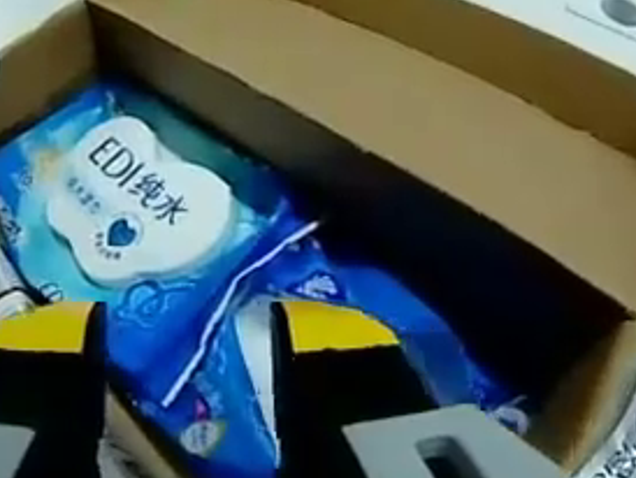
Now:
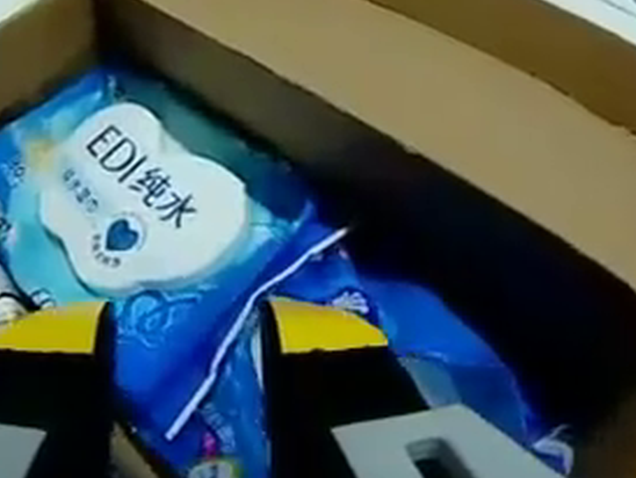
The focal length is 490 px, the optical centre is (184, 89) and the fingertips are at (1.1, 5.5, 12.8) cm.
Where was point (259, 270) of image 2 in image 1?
[241, 259]
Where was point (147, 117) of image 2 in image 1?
[143, 129]
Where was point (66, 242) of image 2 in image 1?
[71, 240]
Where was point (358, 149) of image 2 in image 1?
[333, 158]
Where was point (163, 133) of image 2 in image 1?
[158, 143]
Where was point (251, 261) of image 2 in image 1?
[236, 252]
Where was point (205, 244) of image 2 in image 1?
[196, 239]
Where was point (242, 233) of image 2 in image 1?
[228, 229]
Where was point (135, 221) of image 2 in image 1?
[133, 220]
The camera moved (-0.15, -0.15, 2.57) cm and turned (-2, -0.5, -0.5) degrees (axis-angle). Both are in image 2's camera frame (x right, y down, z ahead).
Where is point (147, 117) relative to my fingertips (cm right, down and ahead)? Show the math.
Match in image 1: (143, 129)
Lens distortion: small
Corrected for the turn = (143, 129) rotated by (2, 0.5, 0.5) degrees = (147, 111)
Parallax in y = 111 - 117 = -6 px, too small to triangulate
Depth: about 23.1 cm
Right of the camera = (x - centre x) * depth / focal length = (147 - 184) * 23.1 / 490 = -1.7 cm
Down from the camera = (y - centre y) * depth / focal length = (117 - 89) * 23.1 / 490 = 1.3 cm
From the fingertips = (right, down, depth) - fingertips = (-1.7, 1.3, 23.1) - (1.1, 5.5, 12.8) = (-2.8, -4.2, 10.3) cm
Between the fingers? no
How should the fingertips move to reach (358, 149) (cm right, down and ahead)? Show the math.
Match in image 1: (333, 158)
Lens distortion: too large to triangulate
Depth: about 13.6 cm
Right of the camera: about 5.1 cm
Down from the camera: about 1.8 cm
From the fingertips = (right, down, depth) - fingertips = (5.1, 1.8, 13.6) - (1.1, 5.5, 12.8) = (4.0, -3.7, 0.8) cm
Between the fingers? no
